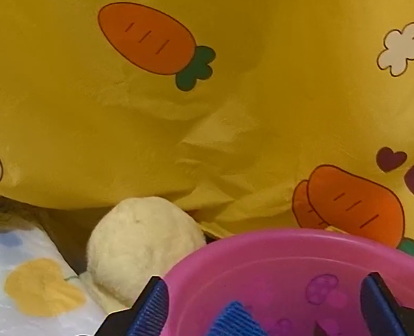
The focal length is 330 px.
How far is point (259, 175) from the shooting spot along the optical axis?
49.1 centimetres

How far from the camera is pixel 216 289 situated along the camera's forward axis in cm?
26.2

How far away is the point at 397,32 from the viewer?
0.303 m

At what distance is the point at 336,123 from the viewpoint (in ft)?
1.220

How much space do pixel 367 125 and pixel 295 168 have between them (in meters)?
0.125

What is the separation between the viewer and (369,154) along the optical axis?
333mm

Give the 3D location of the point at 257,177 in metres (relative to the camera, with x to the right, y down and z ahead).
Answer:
(0.078, 0.014, 0.493)

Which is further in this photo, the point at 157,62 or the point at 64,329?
the point at 157,62

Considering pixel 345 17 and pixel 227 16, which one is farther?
pixel 227 16

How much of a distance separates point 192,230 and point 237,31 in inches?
10.66

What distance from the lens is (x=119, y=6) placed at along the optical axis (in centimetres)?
34.8

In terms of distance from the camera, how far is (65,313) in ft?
0.777

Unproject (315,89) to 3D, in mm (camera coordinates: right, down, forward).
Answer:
(140, -107, 401)

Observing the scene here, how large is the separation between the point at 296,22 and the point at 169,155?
263mm

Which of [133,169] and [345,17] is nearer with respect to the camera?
[345,17]

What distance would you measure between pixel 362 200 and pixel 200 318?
259 mm

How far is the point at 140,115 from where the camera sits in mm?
426

